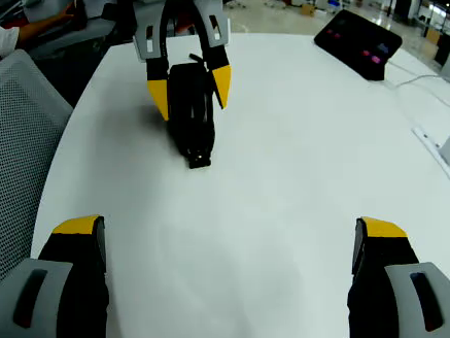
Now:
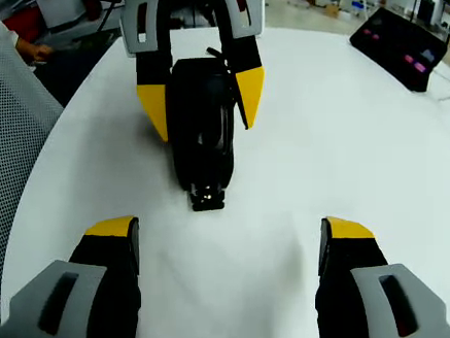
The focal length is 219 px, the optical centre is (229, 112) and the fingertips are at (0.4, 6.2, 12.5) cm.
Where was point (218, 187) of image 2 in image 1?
[206, 149]
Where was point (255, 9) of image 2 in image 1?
[223, 27]
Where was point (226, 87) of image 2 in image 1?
[206, 80]
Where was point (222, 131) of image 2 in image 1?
[206, 110]
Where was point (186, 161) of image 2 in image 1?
[182, 133]
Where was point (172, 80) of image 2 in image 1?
[170, 78]
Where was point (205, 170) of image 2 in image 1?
[195, 139]
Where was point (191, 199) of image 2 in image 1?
[187, 159]
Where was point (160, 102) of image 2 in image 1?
[163, 92]
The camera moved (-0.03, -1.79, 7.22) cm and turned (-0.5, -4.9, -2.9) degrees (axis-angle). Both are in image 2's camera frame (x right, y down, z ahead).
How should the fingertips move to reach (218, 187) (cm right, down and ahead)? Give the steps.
In image 1: (206, 149)
Lens distortion: small
Without the rotation = (206, 149) rotated by (0.5, 4.9, 2.9) degrees = (223, 146)
Parallax in y = 146 - 187 = -41 px
Pixels from centre = 146 - 112 = 34 px
Depth = (focal length * move down - pixels from centre * move ahead) / parallax = (219 * (-1.79) - 34 * 7.22) / (-41) = (-392.01 - 245.48) / (-41) = -637.49 / (-41) = 15.5 cm
Right of the camera: about -0.8 cm
Down from the camera: about 5.5 cm
Offset = (right, down, depth) - fingertips = (-0.8, 5.5, 15.5) - (0.4, 6.2, 12.5) = (-1.2, -0.7, 3.0) cm
Would the fingertips close on that exact spot? no
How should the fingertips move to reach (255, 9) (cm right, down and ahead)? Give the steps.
In image 1: (223, 27)
Lens distortion: too large to triangulate
Depth by eye: about 13.6 cm
Right of the camera: about 1.8 cm
Down from the camera: about -7.0 cm
Offset = (right, down, depth) - fingertips = (1.8, -7.0, 13.6) - (0.4, 6.2, 12.5) = (1.4, -13.2, 1.1) cm
Would the fingertips close on that exact spot? no
